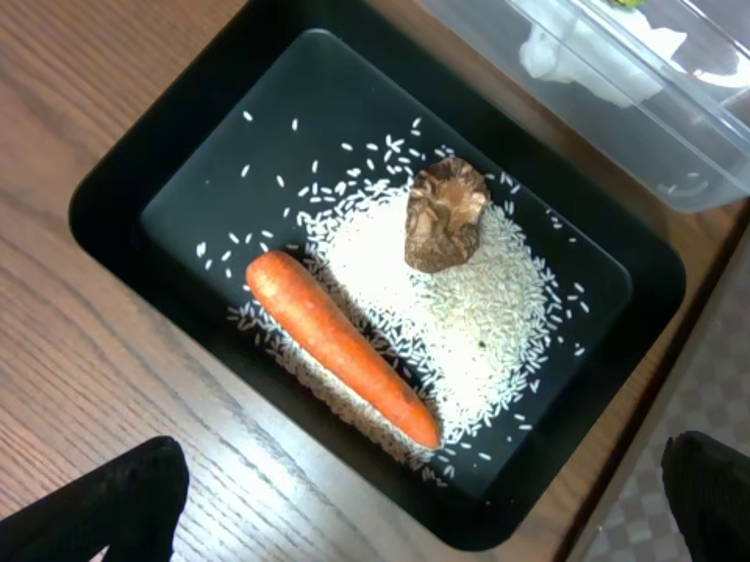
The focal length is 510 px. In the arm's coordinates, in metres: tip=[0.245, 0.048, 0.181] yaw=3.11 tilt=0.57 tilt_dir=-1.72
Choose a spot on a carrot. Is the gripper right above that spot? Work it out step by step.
Carrot: pixel (289, 294)
Where the gripper would land: (398, 380)
Gap right in the picture ≈ -0.055 m
Gap up in the picture ≈ 0.043 m
Picture right, in the arm's axes = (cos(yaw), sin(yaw)) = (cos(3.11), sin(3.11)) = (-1.000, 0.032)
Picture up, in the arm's axes = (-sin(yaw), cos(yaw)) = (-0.032, -1.000)
Move = gap right × picture right + gap up × picture up = -0.055 × (-1.000, 0.032) + 0.043 × (-0.032, -1.000) = (0.054, -0.045) m
Target = tip + move = (0.245, 0.048) + (0.054, -0.045) = (0.299, 0.003) m
Distance to move = √(0.054² + (-0.045)²) = 0.070 m
Lined up (within 0.02 m)? 0.070 ≥ 0.02, so no
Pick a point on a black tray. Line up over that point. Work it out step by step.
Black tray: pixel (310, 61)
Where the gripper would land: (398, 380)
Gap right in the picture ≈ -0.055 m
Gap up in the picture ≈ 0.182 m
Picture right, in the arm's axes = (cos(yaw), sin(yaw)) = (cos(3.11), sin(3.11)) = (-1.000, 0.032)
Picture up, in the arm's axes = (-sin(yaw), cos(yaw)) = (-0.032, -1.000)
Move = gap right × picture right + gap up × picture up = -0.055 × (-1.000, 0.032) + 0.182 × (-0.032, -1.000) = (0.049, -0.184) m
Target = tip + move = (0.245, 0.048) + (0.049, -0.184) = (0.294, -0.136) m
Distance to move = √(0.049² + (-0.184)²) = 0.190 m
Lined up to begin with (within 0.02 m)? 0.190 ≥ 0.02, so no
